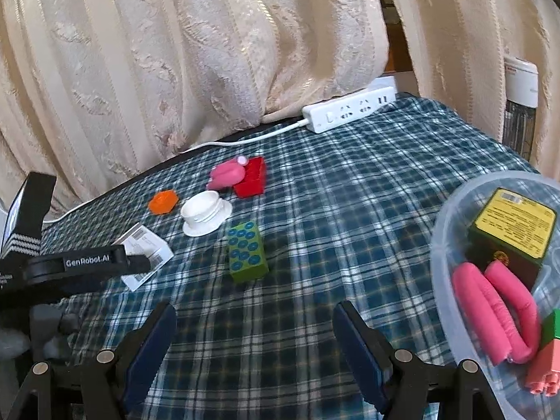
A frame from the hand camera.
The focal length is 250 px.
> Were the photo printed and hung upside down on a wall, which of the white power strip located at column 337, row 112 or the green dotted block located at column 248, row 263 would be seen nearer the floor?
the white power strip
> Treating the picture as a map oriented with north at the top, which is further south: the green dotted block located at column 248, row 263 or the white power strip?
the green dotted block
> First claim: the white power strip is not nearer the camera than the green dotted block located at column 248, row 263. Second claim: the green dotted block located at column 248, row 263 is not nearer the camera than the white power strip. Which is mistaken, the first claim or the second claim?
the second claim
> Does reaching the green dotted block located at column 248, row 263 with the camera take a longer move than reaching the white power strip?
no
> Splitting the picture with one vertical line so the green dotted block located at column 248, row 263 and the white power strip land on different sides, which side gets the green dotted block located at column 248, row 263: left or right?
left
